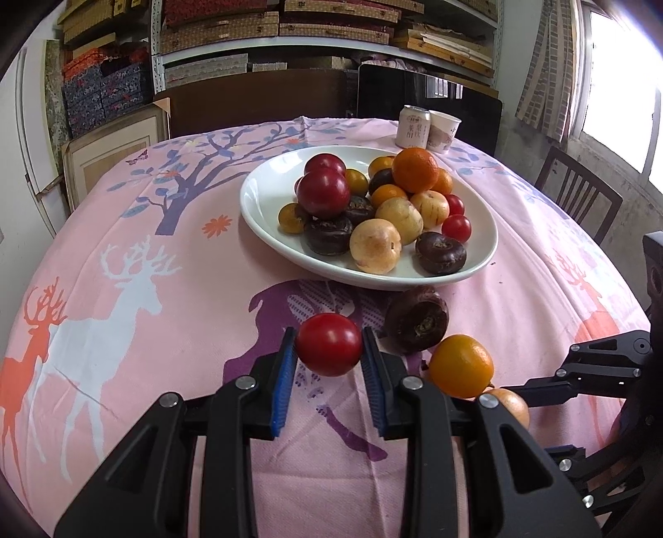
Range to the drink can?
A. 41.8 cm
B. 79.0 cm
A.

Could you tell me the width of the red tomato?
A. 2.9 cm
B. 4.9 cm
A.

ok so the paper cup and the red tomato, which one is further away from the camera in this shot
A. the red tomato
B. the paper cup
B.

Could you work out the distance between the paper cup located at (444,130) and the drink can located at (411,126)?
A. 7.4 cm
B. 5.0 cm
A.

